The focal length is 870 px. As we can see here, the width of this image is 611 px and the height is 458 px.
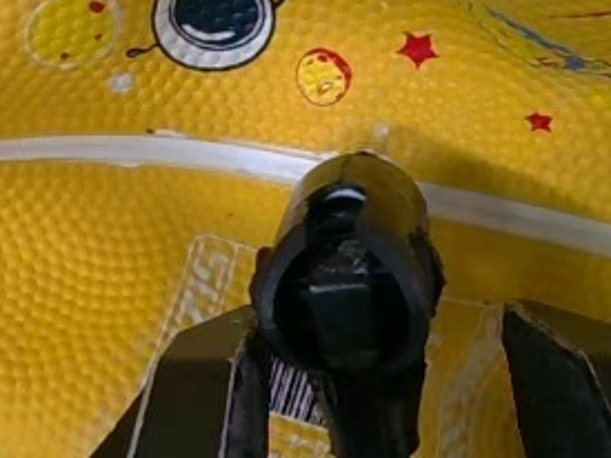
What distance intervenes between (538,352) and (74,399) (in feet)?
0.212

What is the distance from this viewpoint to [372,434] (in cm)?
8.8

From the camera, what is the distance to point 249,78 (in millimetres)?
120

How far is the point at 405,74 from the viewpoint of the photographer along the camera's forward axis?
0.114 metres

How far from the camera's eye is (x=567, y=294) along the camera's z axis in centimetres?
10.9

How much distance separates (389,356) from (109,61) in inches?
2.25

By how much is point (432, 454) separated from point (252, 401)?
0.104 feet

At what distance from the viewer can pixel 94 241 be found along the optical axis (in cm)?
12.5

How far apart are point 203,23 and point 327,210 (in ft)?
0.126

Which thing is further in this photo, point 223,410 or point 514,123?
point 514,123

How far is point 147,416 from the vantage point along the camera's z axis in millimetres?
74

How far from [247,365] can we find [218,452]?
19 mm

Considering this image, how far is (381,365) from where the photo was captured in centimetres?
8.6

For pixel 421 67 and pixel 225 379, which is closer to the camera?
pixel 225 379

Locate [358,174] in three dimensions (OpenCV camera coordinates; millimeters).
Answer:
(6, -6, 95)

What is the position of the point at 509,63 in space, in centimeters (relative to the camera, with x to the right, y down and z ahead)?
(2.5, -2.0, 10.6)

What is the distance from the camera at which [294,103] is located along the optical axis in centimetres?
12.0

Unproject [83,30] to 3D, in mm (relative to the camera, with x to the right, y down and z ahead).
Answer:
(-28, -25, 110)

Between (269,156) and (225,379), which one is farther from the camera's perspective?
(269,156)

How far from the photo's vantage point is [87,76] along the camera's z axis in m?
0.116
